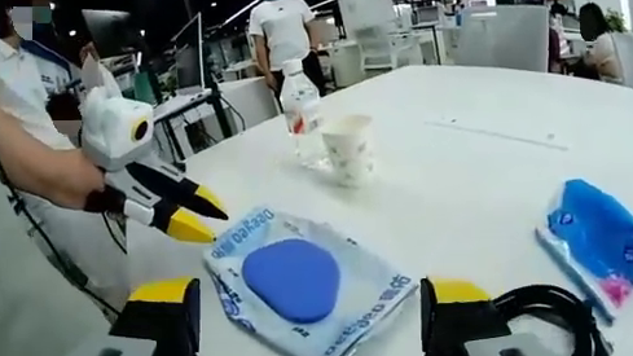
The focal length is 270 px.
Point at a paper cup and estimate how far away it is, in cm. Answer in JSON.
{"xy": [346, 135], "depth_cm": 33.1}
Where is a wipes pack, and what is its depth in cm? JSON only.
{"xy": [297, 282], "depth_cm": 23.9}
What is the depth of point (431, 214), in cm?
27.8
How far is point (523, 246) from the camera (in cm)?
18.8
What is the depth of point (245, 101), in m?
2.065
